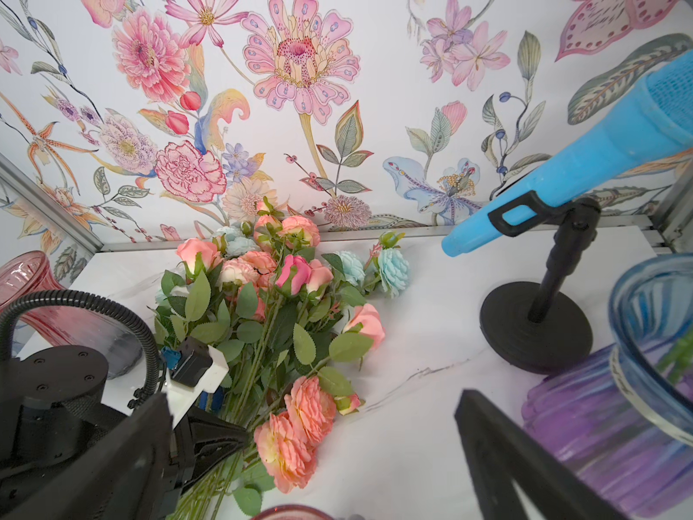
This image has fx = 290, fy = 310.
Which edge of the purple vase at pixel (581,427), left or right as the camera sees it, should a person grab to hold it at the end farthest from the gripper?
Right.
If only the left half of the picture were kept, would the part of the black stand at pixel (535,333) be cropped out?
Yes.
